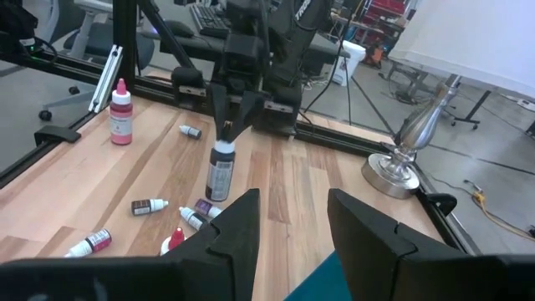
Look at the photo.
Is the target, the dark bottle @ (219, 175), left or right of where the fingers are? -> left
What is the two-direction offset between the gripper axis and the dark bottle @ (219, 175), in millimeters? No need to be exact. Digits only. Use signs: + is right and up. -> (-78, -107)
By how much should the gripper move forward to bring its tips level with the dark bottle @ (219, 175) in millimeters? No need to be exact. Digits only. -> 246
